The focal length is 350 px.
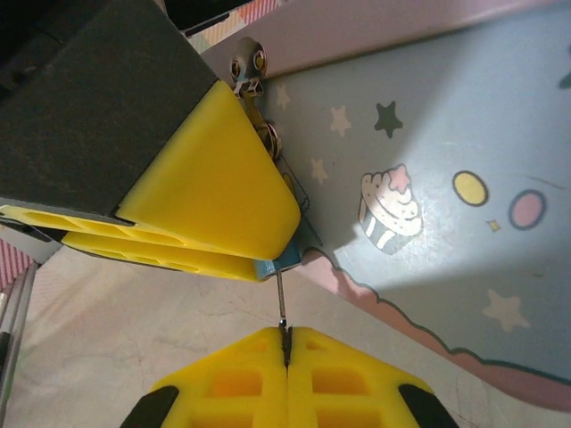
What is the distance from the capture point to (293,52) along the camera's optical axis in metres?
0.080

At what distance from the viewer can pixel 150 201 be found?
0.220ft

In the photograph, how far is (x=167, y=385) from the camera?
0.212 feet

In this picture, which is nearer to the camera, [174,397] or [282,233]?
[174,397]

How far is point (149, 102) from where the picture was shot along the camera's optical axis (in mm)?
70

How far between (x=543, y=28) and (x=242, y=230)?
0.061 meters

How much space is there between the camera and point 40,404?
0.309 meters

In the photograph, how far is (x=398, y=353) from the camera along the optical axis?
0.166 meters

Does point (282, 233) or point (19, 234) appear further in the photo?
point (19, 234)

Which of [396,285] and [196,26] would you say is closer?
[396,285]

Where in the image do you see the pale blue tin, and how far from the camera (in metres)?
(428, 134), 0.057 metres

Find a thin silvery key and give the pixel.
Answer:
[281,308]

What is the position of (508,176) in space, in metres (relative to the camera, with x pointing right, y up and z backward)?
(0.032, 0.005, -0.049)

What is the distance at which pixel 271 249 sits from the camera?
86 millimetres

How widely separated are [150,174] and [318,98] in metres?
0.041

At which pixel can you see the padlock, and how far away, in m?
(275, 266), 0.089 m

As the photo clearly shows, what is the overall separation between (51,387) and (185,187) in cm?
35.5

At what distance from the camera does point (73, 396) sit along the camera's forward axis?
290 mm

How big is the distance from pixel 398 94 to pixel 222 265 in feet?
0.216

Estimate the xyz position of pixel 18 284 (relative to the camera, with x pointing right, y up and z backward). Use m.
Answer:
(-0.457, -0.121, -0.603)
